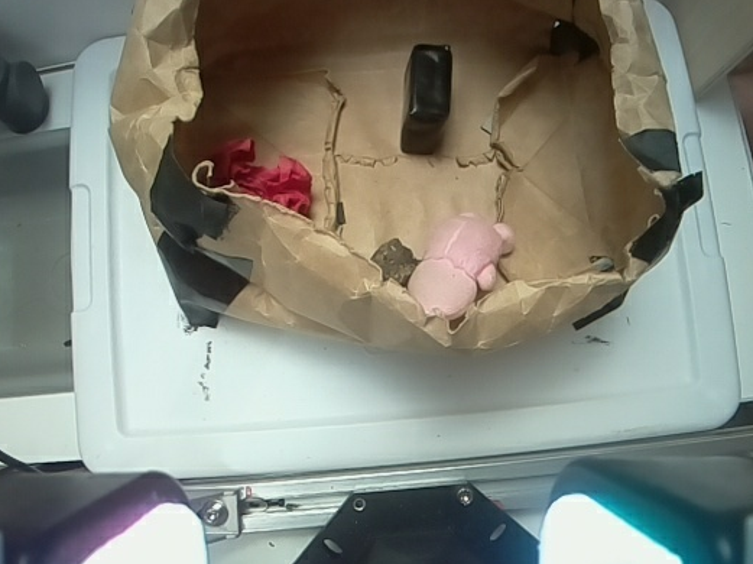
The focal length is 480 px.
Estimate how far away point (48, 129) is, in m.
0.313
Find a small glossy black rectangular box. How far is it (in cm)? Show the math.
Pixel: (425, 97)
Endpoints: (422, 155), (431, 45)
Size in pixels = √((431 − 422)² + (155 − 45)²) = 110 px
Real size ≈ 6.0 cm
Depth = focal length × real size / size in pixels = 480 × 6.0 / 110 = 26.2 cm
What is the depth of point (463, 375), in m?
0.281
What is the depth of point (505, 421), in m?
0.277
